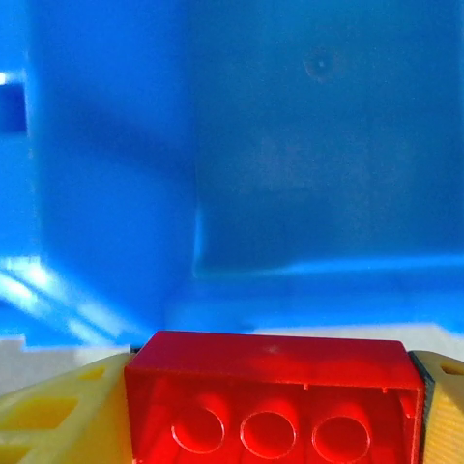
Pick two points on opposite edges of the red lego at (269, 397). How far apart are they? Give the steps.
Actual size: about 6.2 cm
Endpoints: (128, 397), (422, 397)
Size in the image = 422 - 128 = 294 px
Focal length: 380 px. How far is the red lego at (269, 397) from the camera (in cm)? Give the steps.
Depth = focal length * actual size / size in the image = 380 * 6.2 / 294 = 8.0 cm
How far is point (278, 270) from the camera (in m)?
0.180
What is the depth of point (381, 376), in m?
0.080
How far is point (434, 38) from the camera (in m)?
0.170
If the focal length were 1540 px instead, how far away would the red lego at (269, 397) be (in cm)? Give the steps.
Depth = focal length * actual size / size in the image = 1540 * 6.2 / 294 = 32.5 cm
